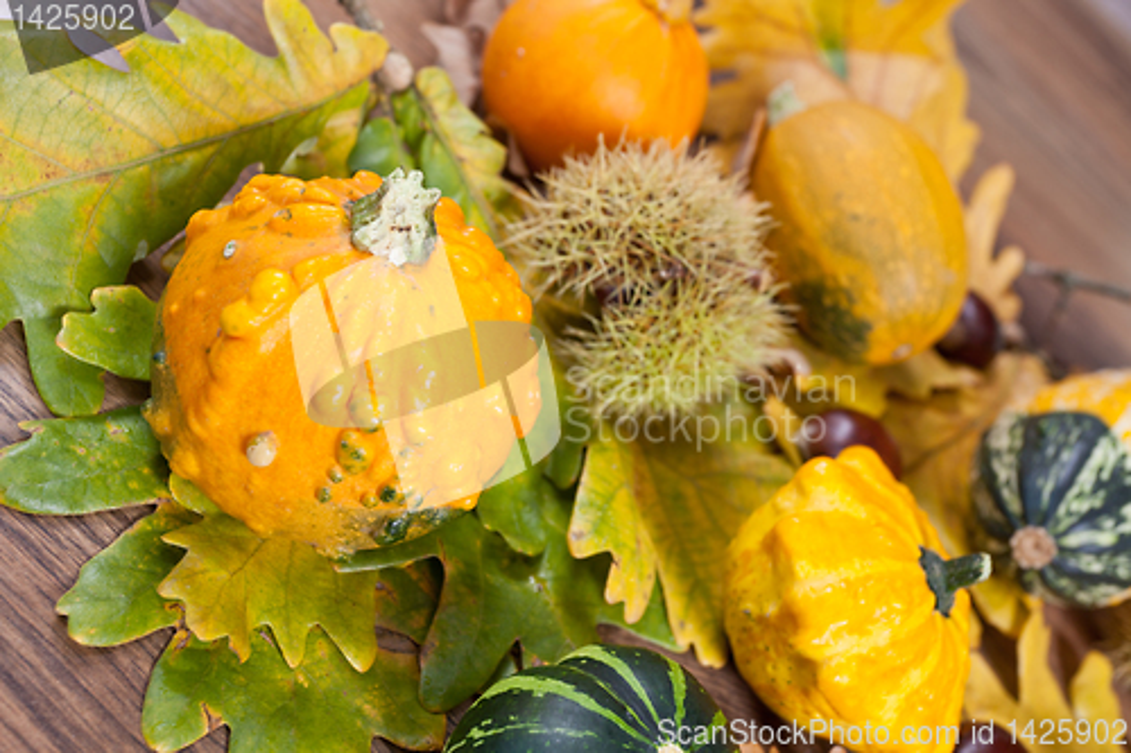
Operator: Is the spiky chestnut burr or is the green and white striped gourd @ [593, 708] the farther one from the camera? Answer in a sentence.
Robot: Of the spiky chestnut burr and the green and white striped gourd @ [593, 708], the one farther from the camera is the spiky chestnut burr.
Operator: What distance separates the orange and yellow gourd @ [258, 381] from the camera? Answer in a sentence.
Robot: The orange and yellow gourd @ [258, 381] appears at a camera distance of 19.9 centimetres.
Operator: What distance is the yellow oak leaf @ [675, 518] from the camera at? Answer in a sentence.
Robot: The camera depth at the yellow oak leaf @ [675, 518] is 29.0 centimetres.
